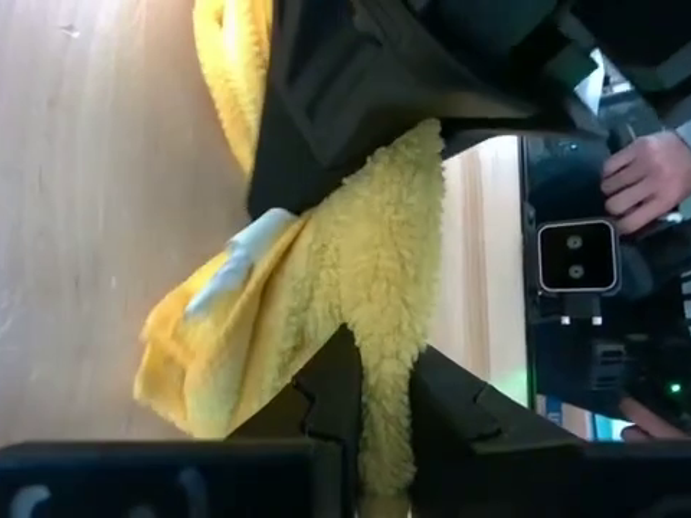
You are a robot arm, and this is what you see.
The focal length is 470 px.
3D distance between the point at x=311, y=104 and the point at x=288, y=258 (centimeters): 3.8
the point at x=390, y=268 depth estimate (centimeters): 10.2
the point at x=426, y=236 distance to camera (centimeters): 10.3
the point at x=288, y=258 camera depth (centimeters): 11.9
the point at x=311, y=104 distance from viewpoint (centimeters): 11.2
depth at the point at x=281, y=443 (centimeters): 3.5
